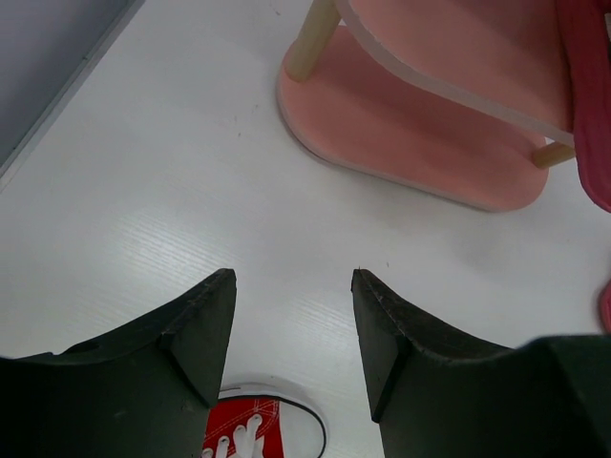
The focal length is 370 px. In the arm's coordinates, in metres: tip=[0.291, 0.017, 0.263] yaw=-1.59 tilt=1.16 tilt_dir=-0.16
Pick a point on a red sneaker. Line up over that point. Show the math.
Red sneaker: at (258, 422)
Going straight down, the gripper lands at: (227, 307)
Gap right in the image ≈ 0.027 m
Gap up in the image ≈ -0.103 m
Image right, in the arm's axes = (cos(yaw), sin(yaw)) = (cos(-1.59), sin(-1.59)) = (-0.019, -1.000)
Image up, in the arm's axes = (-sin(yaw), cos(yaw)) = (1.000, -0.019)
Move = gap right × image right + gap up × image up = 0.027 × (-0.019, -1.000) + (-0.103) × (1.000, -0.019) = (-0.104, -0.025) m
Target = tip + move = (0.291, 0.017) + (-0.104, -0.025) = (0.187, -0.008) m
Length of the move = √((-0.104)² + (-0.025)²) = 0.107 m
Already lined up (within 0.02 m)? 0.107 ≥ 0.02, so no
